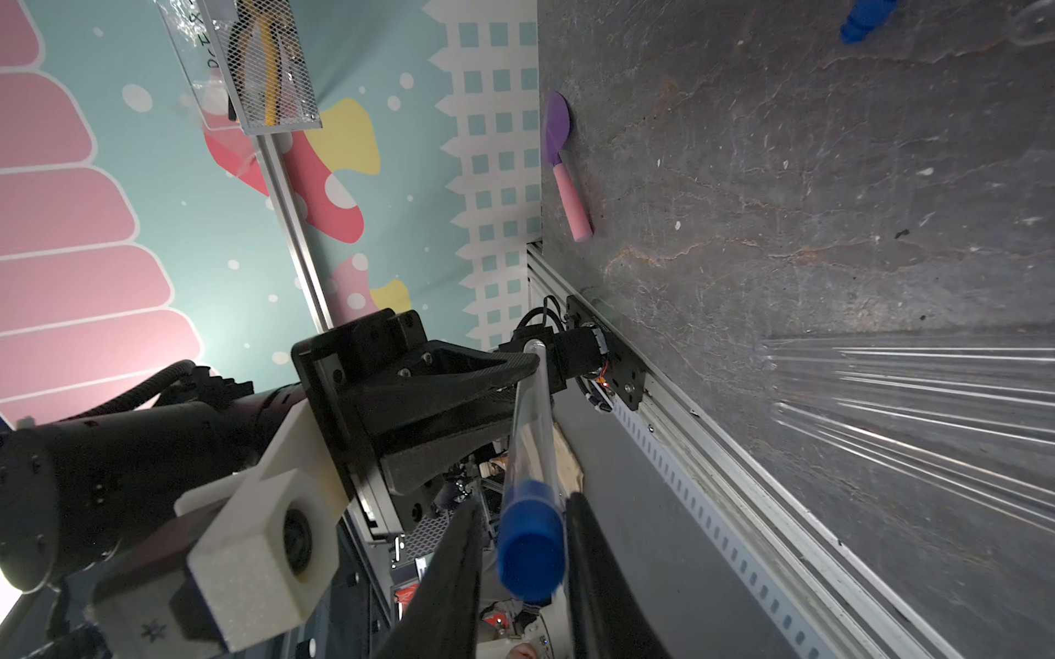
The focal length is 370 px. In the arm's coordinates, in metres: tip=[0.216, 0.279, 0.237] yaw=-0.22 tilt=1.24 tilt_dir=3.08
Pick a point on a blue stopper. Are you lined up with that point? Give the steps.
Blue stopper: pixel (529, 527)
Where the gripper would land, going straight down: (1040, 340)
Offset right in the picture ≈ 0.010 m, after correcting for the viewing angle (in raw pixels, the point is left of the landing spot)
Offset up in the picture ≈ 0.021 m, after correcting for the viewing angle (in raw pixels, the point is below the landing spot)
Picture right, in the arm's axes = (cos(yaw), sin(yaw)) = (cos(-0.22), sin(-0.22)) = (0.976, -0.218)
Picture up, in the arm's axes = (-sin(yaw), cos(yaw)) = (0.218, 0.976)
Move = offset right · picture right + offset up · picture up = 0.010 · (0.976, -0.218) + 0.021 · (0.218, 0.976) = (0.014, 0.018) m
Goal = tip + move = (0.216, 0.279) + (0.014, 0.018) = (0.230, 0.297) m
Length of the move = √(0.014² + 0.018²) = 0.023 m
Lined up (within 0.02 m)? 0.023 ≥ 0.02, so no
